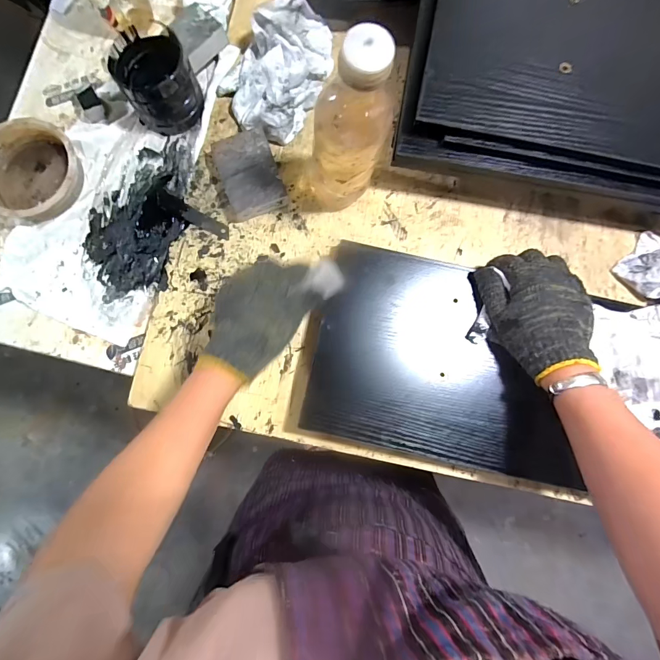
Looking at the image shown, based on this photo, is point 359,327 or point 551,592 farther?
point 551,592

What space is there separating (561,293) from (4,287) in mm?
650

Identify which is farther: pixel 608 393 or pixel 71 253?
pixel 71 253

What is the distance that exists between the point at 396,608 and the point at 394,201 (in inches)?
16.50

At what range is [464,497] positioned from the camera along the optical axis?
1.35 meters

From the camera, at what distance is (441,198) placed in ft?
1.58

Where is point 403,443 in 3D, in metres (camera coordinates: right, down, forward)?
(0.080, 0.124, 0.405)

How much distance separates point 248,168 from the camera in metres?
0.44

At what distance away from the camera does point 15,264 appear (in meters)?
0.45

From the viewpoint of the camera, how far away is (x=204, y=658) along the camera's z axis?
7.18 inches

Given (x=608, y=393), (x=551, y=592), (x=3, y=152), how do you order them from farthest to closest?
(x=551, y=592), (x=3, y=152), (x=608, y=393)

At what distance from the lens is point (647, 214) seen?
0.48 metres

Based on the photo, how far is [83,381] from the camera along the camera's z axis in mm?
1347

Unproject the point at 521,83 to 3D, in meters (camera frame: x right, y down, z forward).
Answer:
(0.205, -0.266, 0.398)

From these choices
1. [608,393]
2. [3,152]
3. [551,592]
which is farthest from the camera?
[551,592]

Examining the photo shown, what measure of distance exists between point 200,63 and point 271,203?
232 millimetres

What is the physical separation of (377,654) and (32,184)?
619mm

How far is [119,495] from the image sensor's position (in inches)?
10.78

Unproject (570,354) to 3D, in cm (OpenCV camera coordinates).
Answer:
(22.8, 2.3, 35.7)

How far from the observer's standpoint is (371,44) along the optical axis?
10.25 inches

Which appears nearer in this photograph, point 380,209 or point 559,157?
point 559,157

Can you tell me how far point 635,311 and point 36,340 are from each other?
2.375 ft

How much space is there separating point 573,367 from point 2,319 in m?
0.66
